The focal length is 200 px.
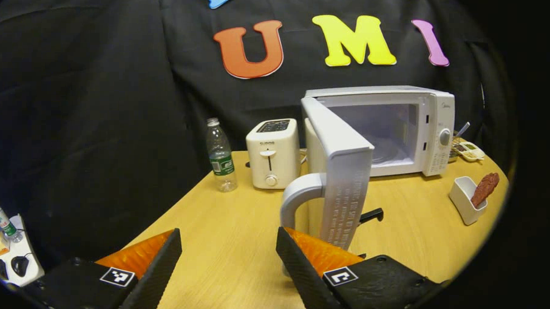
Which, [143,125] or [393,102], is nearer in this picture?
[393,102]

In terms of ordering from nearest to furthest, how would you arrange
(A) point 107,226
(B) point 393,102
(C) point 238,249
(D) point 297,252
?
(D) point 297,252 → (C) point 238,249 → (B) point 393,102 → (A) point 107,226

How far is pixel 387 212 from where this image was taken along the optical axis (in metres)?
0.34

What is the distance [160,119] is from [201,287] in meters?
0.70

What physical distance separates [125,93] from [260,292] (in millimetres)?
792

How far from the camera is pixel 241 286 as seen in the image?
0.727ft

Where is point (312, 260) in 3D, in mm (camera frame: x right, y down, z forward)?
(26, 72, 101)

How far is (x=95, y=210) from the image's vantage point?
46.6cm

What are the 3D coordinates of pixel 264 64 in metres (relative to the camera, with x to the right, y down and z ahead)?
(-0.025, -0.407, 0.704)

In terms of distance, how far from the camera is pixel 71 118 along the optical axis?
14.73 inches

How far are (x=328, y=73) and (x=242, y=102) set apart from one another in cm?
38.2

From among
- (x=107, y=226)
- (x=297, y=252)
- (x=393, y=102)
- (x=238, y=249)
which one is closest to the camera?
(x=297, y=252)

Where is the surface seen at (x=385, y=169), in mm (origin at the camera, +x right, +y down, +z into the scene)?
(285, 45, 440)

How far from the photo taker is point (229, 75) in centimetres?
72.6

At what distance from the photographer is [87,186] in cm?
44.6

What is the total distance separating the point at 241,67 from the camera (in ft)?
2.33

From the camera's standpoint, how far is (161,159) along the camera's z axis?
69.2 centimetres

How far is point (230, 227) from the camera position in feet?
1.18

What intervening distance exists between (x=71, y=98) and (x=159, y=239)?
0.71 meters

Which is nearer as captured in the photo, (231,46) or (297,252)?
(297,252)

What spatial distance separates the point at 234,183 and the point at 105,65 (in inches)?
26.90

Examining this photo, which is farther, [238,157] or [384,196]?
[238,157]

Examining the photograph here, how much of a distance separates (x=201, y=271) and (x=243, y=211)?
18.2cm
